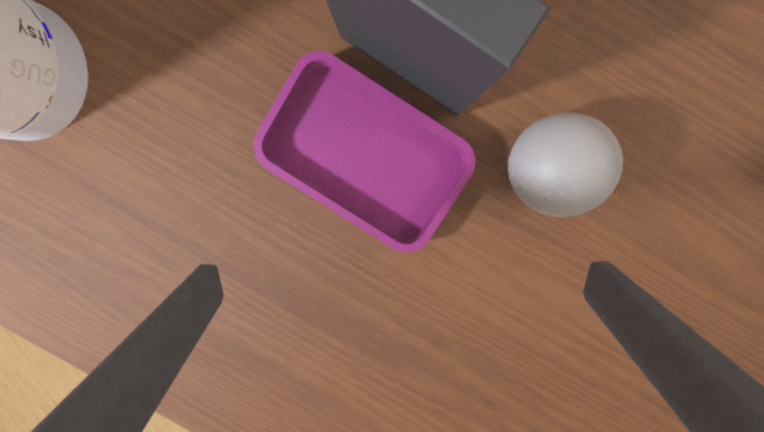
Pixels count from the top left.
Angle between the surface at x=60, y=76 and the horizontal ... 89 deg
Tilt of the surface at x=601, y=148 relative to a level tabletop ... 22 deg
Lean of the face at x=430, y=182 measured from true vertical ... 90 deg
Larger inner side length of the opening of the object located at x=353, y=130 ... 0.077 meters
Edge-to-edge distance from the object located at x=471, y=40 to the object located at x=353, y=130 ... 0.009 meters
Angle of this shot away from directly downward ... 7 deg
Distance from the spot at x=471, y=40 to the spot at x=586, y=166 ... 0.066 meters
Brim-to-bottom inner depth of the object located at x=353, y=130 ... 0.011 meters
